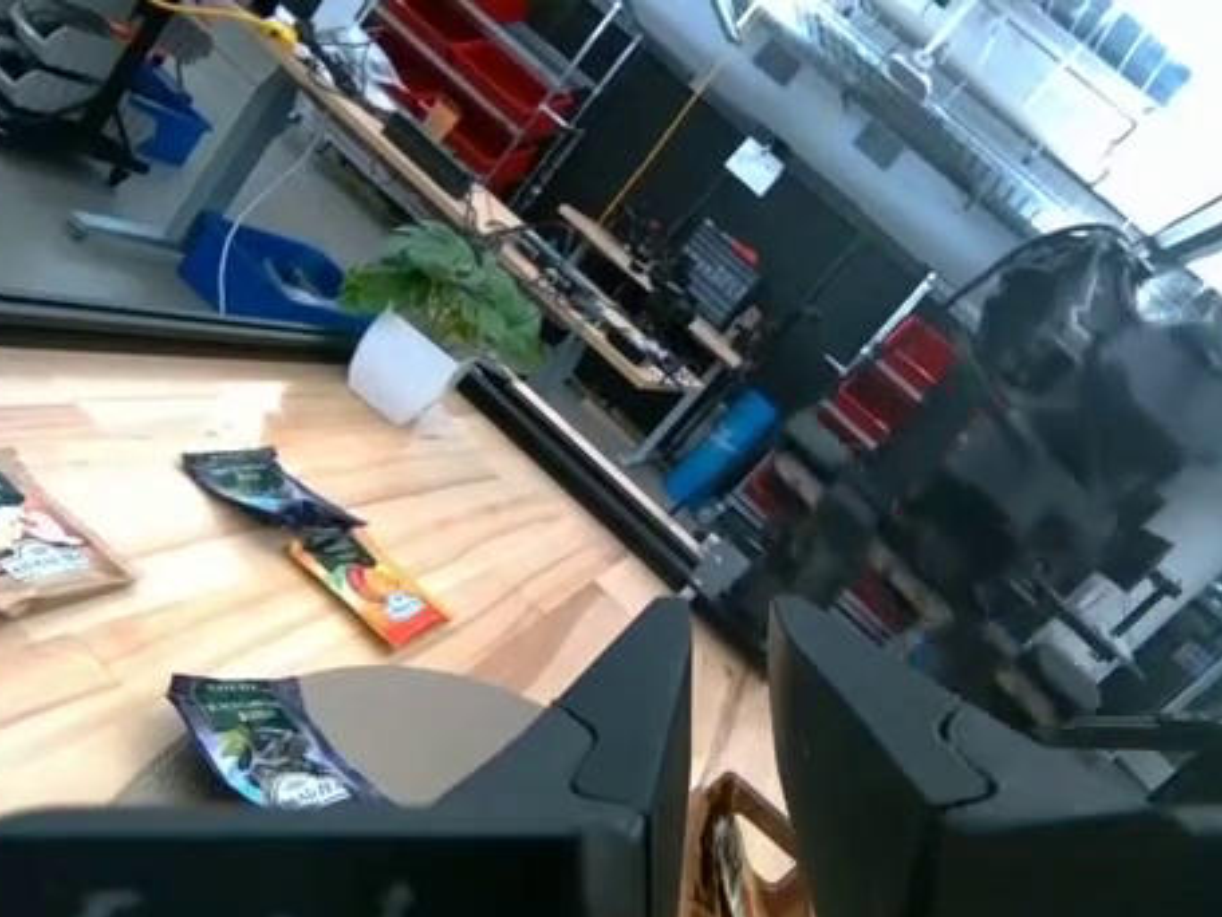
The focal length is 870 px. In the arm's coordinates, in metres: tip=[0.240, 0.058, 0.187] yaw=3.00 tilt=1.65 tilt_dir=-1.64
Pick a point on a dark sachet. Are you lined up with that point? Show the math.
Dark sachet: pixel (245, 478)
Going straight down, the gripper lands: below the picture
Offset right in the picture ≈ -0.129 m
Offset up in the picture ≈ 0.324 m
Picture right, in the arm's axes = (cos(yaw), sin(yaw)) = (cos(3.00), sin(3.00)) = (-0.990, 0.141)
Picture up, in the arm's axes = (-sin(yaw), cos(yaw)) = (-0.141, -0.990)
Move = offset right × picture right + offset up × picture up = -0.129 × (-0.990, 0.141) + 0.324 × (-0.141, -0.990) = (0.082, -0.339) m
Goal = tip + move = (0.240, 0.058) + (0.082, -0.339) = (0.322, -0.281) m
Length of the move = √(0.082² + (-0.339)²) = 0.349 m
Lined up (within 0.02 m)? 0.349 ≥ 0.02, so no
